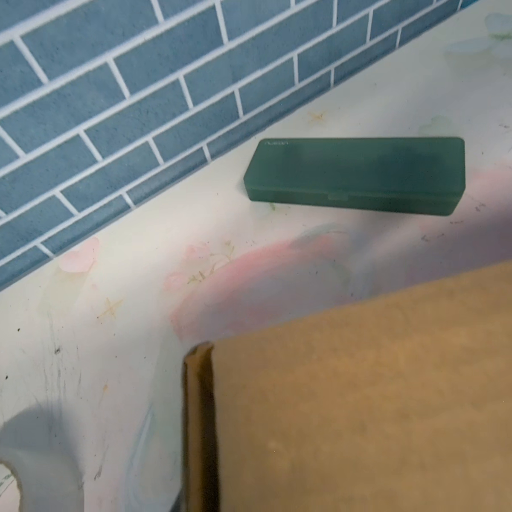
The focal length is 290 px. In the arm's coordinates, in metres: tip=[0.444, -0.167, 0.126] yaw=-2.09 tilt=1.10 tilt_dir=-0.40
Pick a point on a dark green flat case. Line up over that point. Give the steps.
Dark green flat case: pixel (355, 175)
Spot straight below the gripper: (281, 472)
Error right in the picture ≈ 0.093 m
Error up in the picture ≈ 0.217 m
Picture right, in the arm's axes = (cos(yaw), sin(yaw)) = (cos(-2.09), sin(-2.09)) = (-0.496, -0.868)
Picture up, in the arm's axes = (-sin(yaw), cos(yaw)) = (0.868, -0.496)
Move = error right * picture right + error up * picture up = 0.093 * (-0.496, -0.868) + 0.217 * (0.868, -0.496) = (0.142, -0.188) m
Target = tip + move = (0.444, -0.167) + (0.142, -0.188) = (0.586, -0.355) m
Distance to move = sqrt(0.142^2 + (-0.188)^2) = 0.236 m
Lined up before the move (within 0.02 m)? 0.236 >= 0.02, so no
